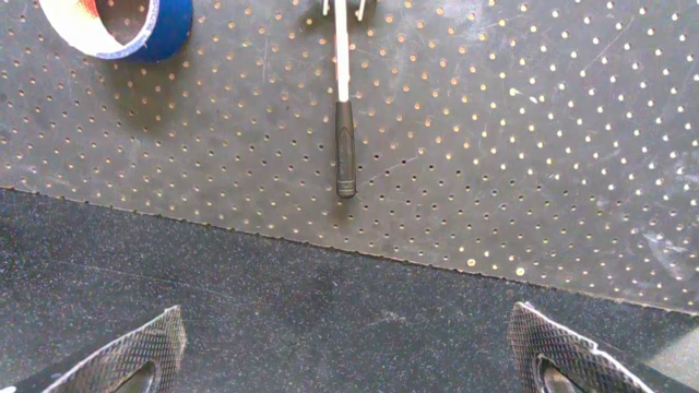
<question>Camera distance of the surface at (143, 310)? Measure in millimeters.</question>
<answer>259 millimeters</answer>
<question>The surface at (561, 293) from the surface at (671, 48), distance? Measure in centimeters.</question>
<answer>22.8 centimeters</answer>
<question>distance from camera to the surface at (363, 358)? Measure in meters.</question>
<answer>0.255 meters</answer>
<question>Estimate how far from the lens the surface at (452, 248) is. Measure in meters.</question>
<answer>0.348 meters</answer>
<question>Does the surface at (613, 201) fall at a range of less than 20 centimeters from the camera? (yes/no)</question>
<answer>no</answer>
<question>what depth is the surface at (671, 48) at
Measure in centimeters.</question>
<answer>27.7 centimeters</answer>
